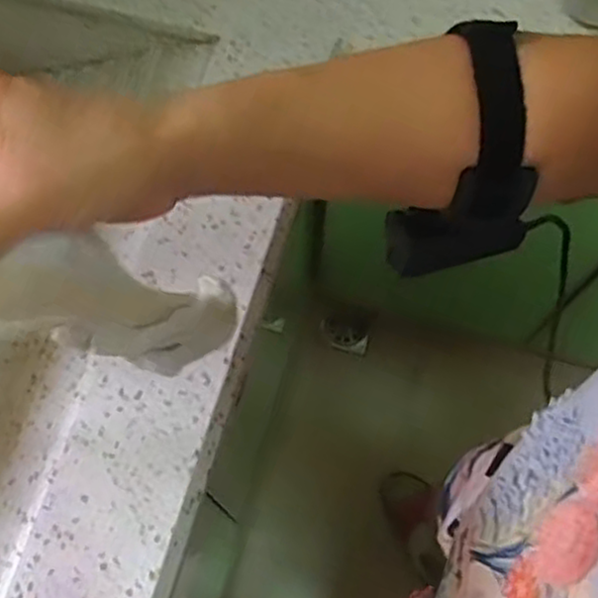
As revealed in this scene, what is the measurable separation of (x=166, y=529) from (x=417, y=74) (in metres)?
0.373

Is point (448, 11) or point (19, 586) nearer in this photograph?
point (19, 586)

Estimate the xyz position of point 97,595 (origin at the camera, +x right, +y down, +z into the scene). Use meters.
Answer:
(-0.141, 0.208, 0.508)

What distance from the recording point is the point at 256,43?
67.9 cm

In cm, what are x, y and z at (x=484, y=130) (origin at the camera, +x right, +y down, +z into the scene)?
(7.9, -7.2, 31.0)

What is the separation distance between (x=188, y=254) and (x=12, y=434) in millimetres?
206

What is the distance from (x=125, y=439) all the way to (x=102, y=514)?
5.6cm

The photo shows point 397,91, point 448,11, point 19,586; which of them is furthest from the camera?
point 448,11

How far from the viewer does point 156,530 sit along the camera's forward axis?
0.527 meters

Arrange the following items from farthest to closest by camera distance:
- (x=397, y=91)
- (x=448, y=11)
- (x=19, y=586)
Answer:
(x=448, y=11) → (x=19, y=586) → (x=397, y=91)

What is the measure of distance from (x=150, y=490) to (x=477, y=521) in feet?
0.853

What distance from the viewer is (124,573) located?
0.515 meters

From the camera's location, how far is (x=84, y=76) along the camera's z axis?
79.8 cm

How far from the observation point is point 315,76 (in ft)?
0.981

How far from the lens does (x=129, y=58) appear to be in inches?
29.70

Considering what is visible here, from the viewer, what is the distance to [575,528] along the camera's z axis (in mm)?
280

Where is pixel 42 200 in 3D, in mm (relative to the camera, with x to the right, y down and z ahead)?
(-94, -36, 269)

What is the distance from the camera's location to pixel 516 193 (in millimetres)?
337

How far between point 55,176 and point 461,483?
0.526 meters

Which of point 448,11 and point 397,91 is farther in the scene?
point 448,11

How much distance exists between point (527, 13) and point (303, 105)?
495 mm

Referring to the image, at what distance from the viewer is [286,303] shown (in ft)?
4.310
